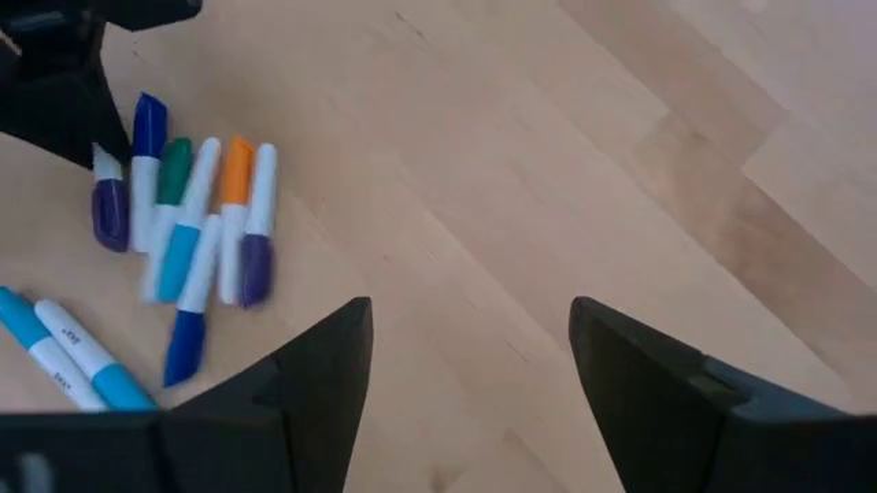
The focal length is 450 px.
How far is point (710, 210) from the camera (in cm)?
23.9
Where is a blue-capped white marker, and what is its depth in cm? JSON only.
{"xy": [114, 382], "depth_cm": 21.1}
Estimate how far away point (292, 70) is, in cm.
25.3
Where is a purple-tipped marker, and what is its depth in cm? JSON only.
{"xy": [256, 251], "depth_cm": 22.3}
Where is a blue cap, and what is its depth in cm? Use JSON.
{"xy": [151, 117], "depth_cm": 23.5}
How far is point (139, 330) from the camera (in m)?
0.225
